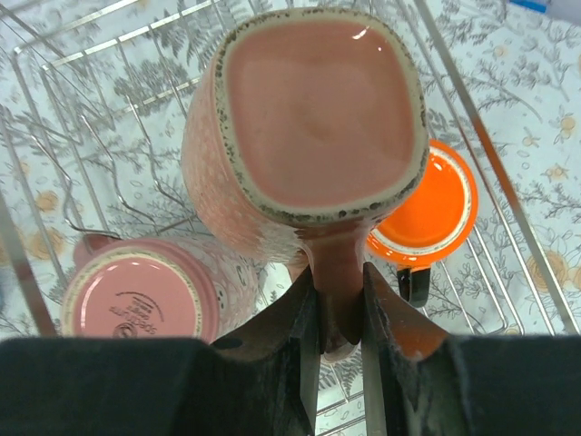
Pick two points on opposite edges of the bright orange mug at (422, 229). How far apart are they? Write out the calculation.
Physical size ≈ 7.9 cm
Edge pixels: (397, 268), (466, 163)
Size in pixels = √((466 - 397)² + (268 - 163)²) = 126 px
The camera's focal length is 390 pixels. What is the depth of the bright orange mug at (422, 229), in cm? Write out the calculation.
Depth = focal length × physical size / size in pixels = 390 × 7.9 / 126 = 24.5 cm
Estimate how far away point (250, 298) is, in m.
0.293
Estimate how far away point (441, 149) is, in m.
0.247
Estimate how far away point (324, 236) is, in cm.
10.1
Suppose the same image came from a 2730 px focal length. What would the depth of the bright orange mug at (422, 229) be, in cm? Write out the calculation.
Depth = focal length × physical size / size in pixels = 2730 × 7.9 / 126 = 171.2 cm
